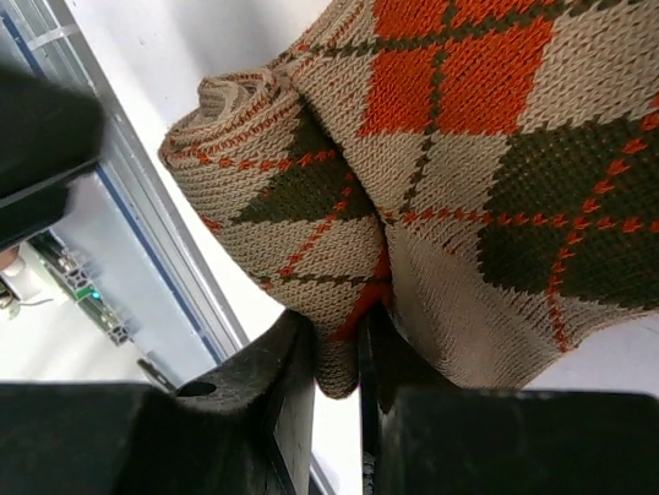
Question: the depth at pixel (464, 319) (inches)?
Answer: 4 in from the camera.

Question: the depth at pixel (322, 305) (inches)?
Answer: 4 in from the camera.

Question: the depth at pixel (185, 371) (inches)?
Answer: 23 in from the camera.

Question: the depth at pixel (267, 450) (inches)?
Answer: 3 in from the camera.

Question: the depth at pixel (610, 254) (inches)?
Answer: 3 in from the camera.

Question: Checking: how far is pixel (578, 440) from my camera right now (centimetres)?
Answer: It's about 3 cm away.

